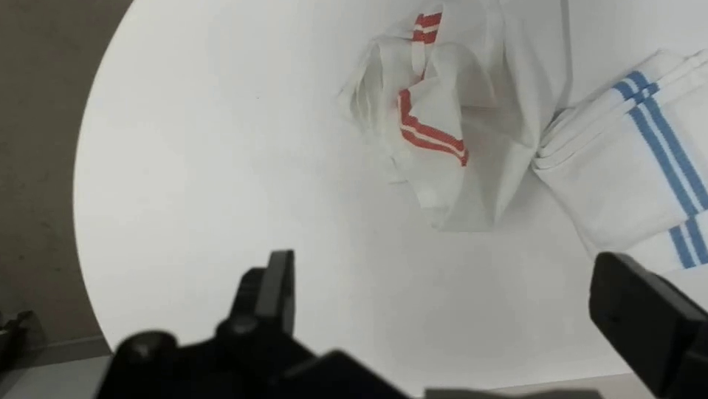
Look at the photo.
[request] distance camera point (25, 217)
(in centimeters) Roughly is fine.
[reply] I'd estimate 158 centimeters.
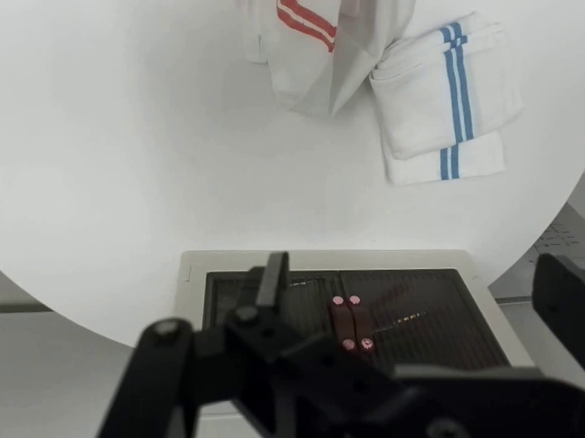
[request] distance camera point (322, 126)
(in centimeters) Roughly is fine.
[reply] I'd estimate 59 centimeters.
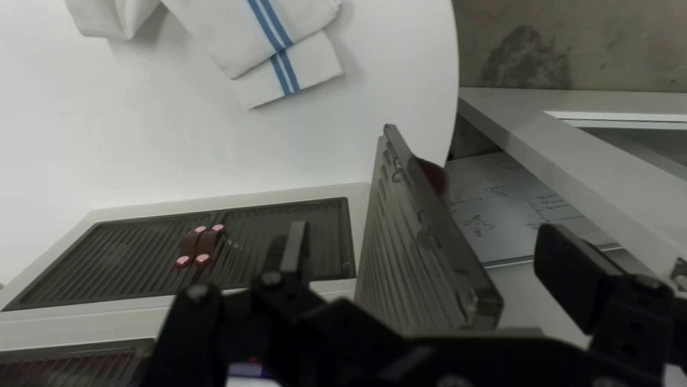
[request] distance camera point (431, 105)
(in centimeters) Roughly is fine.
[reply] I'd estimate 62 centimeters.
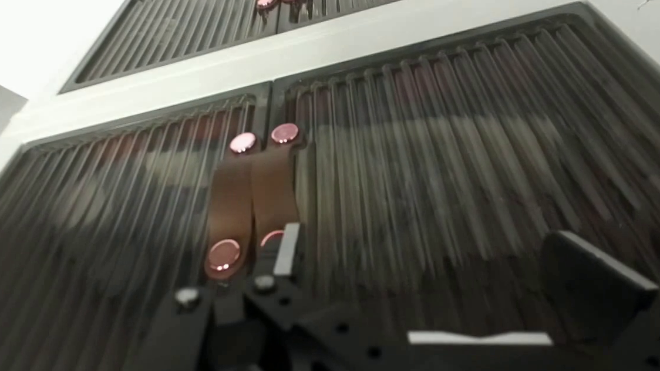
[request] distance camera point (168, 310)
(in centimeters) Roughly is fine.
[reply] I'd estimate 11 centimeters.
